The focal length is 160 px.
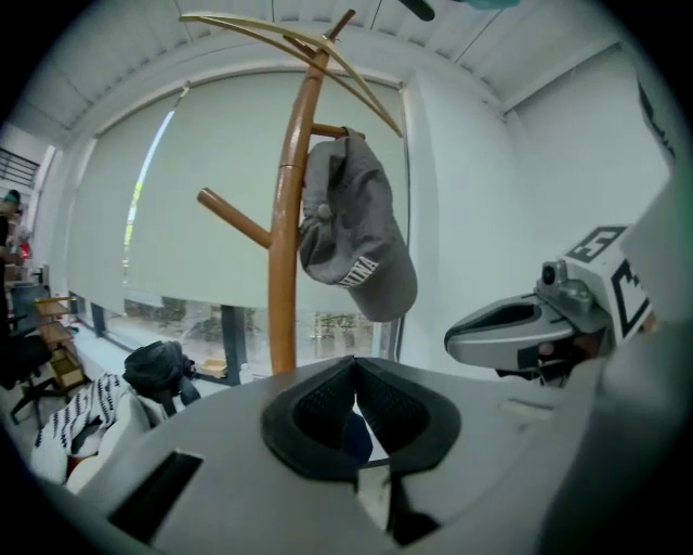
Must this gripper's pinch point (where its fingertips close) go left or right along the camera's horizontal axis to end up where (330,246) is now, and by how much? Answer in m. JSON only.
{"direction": "left", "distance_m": 0.030}

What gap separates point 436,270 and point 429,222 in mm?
226

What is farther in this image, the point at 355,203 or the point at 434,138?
the point at 434,138

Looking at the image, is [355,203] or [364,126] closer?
[355,203]

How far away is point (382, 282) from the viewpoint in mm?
213

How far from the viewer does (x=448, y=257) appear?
610 millimetres

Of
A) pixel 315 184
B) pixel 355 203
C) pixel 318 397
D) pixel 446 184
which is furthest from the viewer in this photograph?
pixel 446 184

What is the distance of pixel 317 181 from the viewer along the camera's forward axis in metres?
0.165

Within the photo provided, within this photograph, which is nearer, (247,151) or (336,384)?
(336,384)

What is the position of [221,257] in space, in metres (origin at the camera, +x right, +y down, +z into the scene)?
(-0.605, -0.086, 0.660)

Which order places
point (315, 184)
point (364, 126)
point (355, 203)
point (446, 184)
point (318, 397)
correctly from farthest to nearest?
1. point (364, 126)
2. point (446, 184)
3. point (355, 203)
4. point (315, 184)
5. point (318, 397)

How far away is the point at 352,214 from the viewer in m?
0.206

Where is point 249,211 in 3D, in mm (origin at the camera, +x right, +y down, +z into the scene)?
(-470, -302, 677)

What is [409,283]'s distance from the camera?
0.752ft

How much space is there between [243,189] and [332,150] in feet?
2.446

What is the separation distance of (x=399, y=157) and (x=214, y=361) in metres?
1.655

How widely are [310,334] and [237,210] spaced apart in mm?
1103

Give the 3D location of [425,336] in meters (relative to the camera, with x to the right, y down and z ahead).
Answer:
(0.339, 0.272, 0.667)

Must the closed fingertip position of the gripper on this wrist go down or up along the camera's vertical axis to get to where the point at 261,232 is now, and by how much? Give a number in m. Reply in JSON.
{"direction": "up", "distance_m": 0.099}

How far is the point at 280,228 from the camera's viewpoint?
16.3 cm

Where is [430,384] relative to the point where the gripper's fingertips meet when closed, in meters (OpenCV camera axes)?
(0.029, -0.004, -0.048)

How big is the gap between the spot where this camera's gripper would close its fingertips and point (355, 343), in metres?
1.122

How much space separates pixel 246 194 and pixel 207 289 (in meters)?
0.502

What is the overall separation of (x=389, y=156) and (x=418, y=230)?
476 millimetres

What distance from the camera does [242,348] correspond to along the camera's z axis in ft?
2.515

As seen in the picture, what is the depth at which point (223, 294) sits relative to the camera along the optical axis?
66.5 cm

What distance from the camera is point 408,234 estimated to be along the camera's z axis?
827 millimetres
